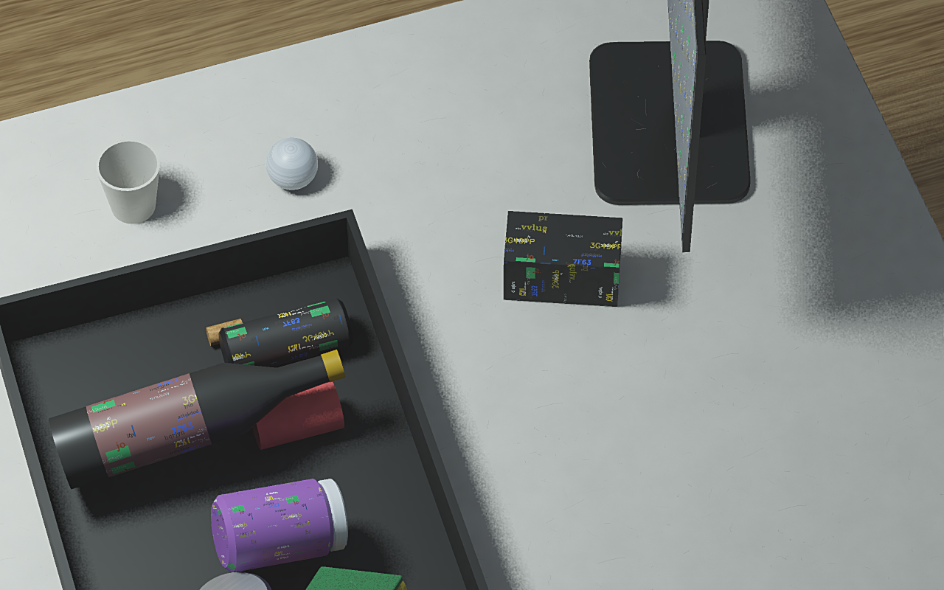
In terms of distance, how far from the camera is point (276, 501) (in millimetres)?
3671

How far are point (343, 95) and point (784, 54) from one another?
495 mm

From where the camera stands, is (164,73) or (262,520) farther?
(164,73)

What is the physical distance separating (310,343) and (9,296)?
317 millimetres

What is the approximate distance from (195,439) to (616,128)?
0.63 metres

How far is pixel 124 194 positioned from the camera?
3.93m

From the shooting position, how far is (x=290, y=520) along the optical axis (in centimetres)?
366.5

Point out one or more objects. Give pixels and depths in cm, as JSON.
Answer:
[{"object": "box", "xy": [562, 258], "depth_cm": 387.7}, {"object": "cup", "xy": [130, 179], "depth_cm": 400.5}]

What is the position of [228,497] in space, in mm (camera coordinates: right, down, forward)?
(-242, 202, 3672)

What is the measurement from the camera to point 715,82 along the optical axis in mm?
4088

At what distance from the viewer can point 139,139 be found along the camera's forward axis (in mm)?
4058

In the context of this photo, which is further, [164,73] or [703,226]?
[164,73]

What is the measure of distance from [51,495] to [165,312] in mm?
251

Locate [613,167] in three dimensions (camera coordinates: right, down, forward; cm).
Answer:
(15.4, -13.9, 402.2)

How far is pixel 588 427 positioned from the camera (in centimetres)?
384.6

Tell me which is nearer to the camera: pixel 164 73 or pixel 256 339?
pixel 256 339

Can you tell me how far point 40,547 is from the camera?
376.6 cm

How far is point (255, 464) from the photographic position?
3.82 m
